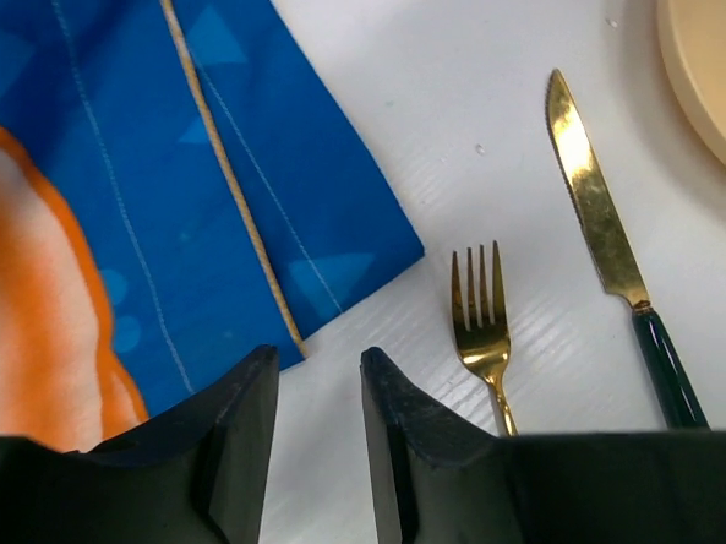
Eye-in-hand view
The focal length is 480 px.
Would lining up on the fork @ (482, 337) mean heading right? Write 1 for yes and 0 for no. 1
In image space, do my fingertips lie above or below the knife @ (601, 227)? below
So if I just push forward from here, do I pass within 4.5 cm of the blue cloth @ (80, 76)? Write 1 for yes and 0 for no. 0
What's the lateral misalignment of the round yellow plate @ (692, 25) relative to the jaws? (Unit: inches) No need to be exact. 7 in to the right
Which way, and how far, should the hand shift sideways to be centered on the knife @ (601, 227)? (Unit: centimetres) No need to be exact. 12 cm to the right
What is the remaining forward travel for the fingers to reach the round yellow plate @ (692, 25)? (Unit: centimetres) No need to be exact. 15 cm
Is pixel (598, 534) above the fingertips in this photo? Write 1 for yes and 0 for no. 0
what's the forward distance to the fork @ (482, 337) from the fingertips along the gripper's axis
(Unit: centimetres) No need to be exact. 3 cm
